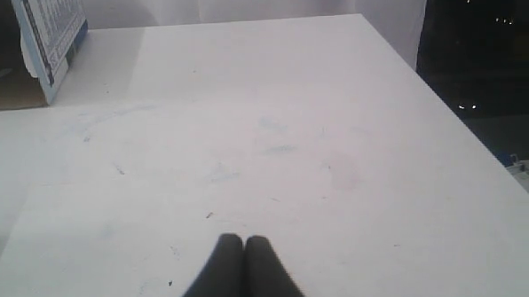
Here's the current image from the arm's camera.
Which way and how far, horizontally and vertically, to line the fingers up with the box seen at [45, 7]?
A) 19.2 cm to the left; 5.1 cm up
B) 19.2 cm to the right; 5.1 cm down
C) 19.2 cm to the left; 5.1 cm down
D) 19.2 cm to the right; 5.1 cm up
A) 19.2 cm to the left; 5.1 cm up
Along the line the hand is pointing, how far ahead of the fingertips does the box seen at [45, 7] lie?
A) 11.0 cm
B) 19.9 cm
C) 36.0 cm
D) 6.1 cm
C) 36.0 cm
